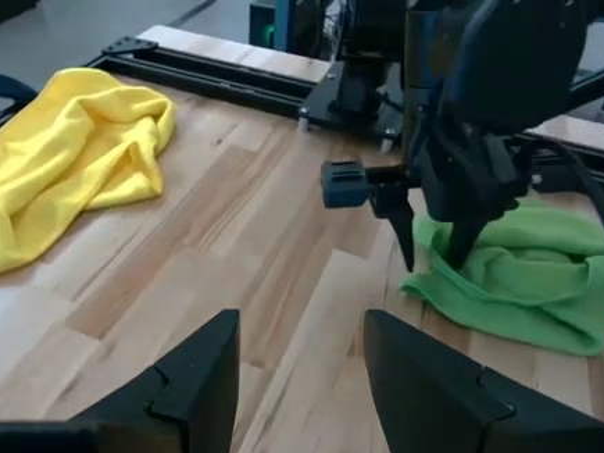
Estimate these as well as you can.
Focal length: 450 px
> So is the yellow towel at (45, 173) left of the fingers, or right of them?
left
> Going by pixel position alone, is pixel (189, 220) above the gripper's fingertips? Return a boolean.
true
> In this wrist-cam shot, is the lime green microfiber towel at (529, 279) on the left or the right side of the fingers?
right
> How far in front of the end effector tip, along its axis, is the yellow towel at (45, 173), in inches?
about 13.7 inches
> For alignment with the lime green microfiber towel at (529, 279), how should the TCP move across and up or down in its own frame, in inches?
8.2 inches right, 3.7 inches down
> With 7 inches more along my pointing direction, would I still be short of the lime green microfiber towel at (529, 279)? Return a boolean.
true
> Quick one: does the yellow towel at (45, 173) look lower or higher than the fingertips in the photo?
higher
